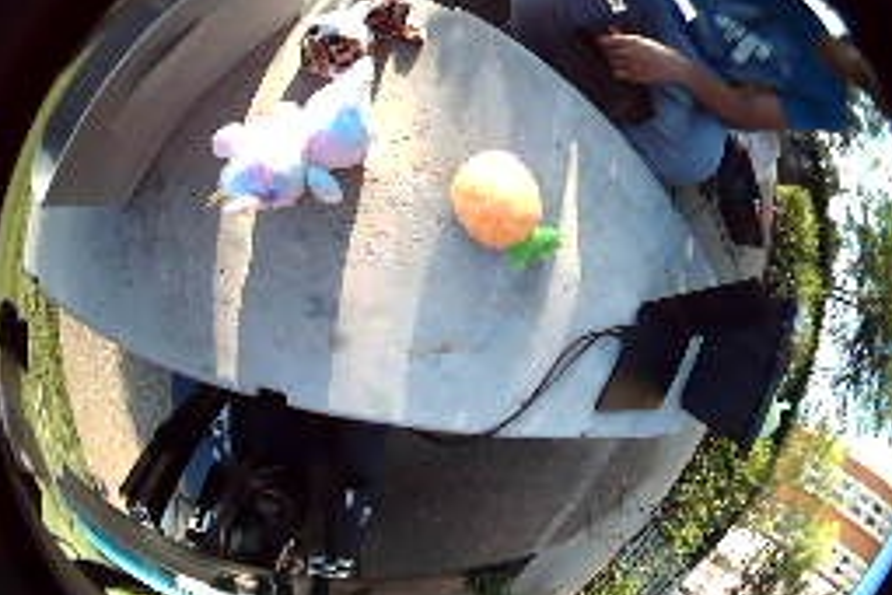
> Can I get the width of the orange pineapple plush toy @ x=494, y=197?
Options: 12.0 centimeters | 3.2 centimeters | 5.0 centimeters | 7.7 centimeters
7.7 centimeters
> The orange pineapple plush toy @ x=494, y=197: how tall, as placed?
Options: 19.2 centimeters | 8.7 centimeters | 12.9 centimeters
8.7 centimeters
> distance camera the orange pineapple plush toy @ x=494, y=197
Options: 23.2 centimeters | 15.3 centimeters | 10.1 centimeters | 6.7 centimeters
23.2 centimeters
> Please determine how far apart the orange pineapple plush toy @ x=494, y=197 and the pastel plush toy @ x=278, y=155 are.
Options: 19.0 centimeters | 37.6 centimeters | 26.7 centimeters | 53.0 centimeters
19.0 centimeters
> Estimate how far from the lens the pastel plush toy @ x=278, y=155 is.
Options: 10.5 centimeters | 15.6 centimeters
15.6 centimeters
